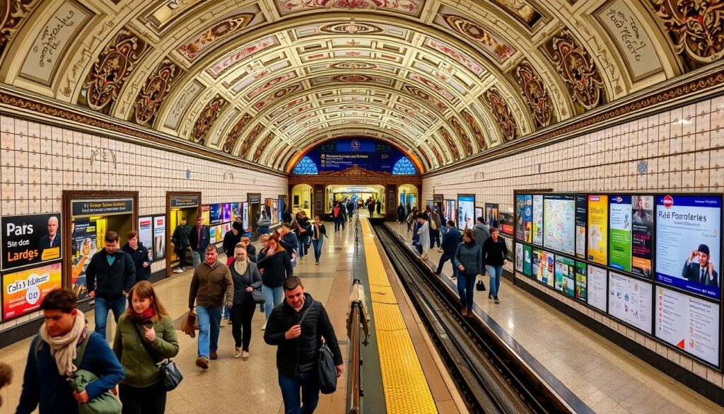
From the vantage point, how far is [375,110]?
791 inches

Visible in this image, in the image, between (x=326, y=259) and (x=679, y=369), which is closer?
(x=679, y=369)

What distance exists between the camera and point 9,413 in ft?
10.4

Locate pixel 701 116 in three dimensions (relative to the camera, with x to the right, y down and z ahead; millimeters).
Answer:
(4103, -1093, 4348)

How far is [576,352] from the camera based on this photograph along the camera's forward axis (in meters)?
5.27

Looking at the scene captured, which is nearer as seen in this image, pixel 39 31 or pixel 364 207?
pixel 39 31

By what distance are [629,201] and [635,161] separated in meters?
0.61

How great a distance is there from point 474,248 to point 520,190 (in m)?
4.06

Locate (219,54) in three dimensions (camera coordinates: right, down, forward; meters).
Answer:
(-3.65, -3.89, 9.21)

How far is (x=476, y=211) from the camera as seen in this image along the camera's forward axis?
14.0 meters

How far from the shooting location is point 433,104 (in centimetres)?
1548

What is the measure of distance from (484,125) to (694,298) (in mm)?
9342

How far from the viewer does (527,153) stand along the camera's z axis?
9539 millimetres

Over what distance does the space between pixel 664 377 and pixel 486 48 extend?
293 inches

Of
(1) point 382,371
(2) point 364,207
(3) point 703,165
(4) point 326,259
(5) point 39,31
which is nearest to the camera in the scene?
(1) point 382,371

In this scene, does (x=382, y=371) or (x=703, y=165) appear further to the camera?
(x=703, y=165)

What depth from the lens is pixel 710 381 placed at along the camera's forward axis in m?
4.04

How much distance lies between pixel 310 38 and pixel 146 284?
9633mm

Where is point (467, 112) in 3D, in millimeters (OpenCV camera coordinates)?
(3928, -3520, 13375)

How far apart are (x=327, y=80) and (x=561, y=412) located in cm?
1384

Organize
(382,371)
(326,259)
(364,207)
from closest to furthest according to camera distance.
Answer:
1. (382,371)
2. (326,259)
3. (364,207)

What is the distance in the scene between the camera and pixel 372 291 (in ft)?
22.4

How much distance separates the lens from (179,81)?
30.5 ft
